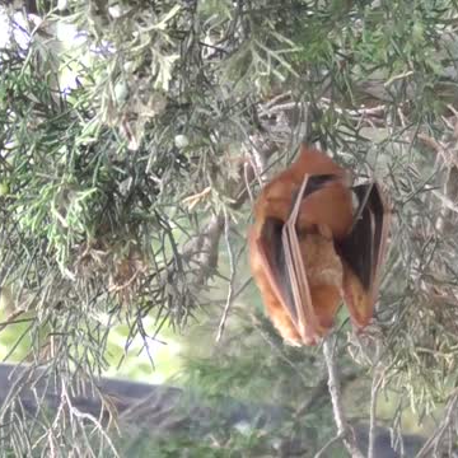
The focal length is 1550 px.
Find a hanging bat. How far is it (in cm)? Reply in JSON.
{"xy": [317, 247], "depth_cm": 65.2}
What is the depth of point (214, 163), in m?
0.625
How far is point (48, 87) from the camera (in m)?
0.655
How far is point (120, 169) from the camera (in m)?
0.633
